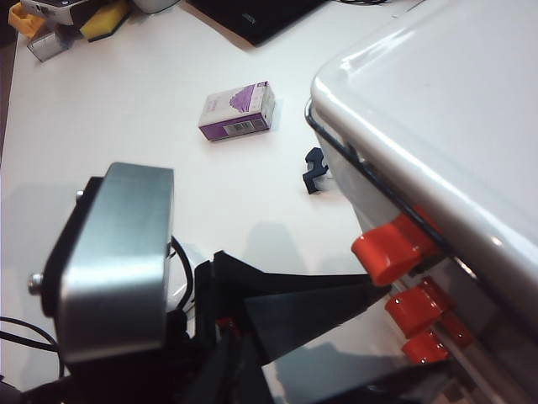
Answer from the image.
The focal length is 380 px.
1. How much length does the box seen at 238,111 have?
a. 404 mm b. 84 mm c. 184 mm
b. 84 mm
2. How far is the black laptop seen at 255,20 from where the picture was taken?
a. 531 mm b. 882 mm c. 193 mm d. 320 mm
a. 531 mm
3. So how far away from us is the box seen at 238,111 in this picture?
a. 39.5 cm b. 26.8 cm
a. 39.5 cm
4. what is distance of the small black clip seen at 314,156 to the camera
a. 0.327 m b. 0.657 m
a. 0.327 m
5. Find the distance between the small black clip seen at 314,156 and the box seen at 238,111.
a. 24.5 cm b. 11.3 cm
b. 11.3 cm
